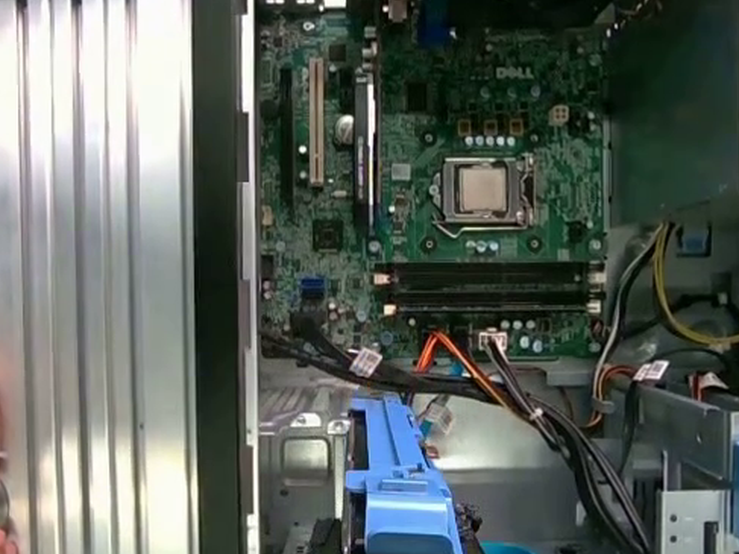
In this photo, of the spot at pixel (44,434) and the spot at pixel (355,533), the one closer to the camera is the spot at pixel (355,533).
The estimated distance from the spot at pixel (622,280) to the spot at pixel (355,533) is 35.9 centimetres.
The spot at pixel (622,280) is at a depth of 42.7 centimetres.
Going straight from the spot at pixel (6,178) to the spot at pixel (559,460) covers 46.0 centimetres.
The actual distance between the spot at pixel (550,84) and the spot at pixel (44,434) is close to 44.8 centimetres.
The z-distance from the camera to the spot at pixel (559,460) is 44.4 centimetres.
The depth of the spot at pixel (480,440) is 44.2 centimetres.
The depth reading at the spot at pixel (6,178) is 43.8 centimetres.
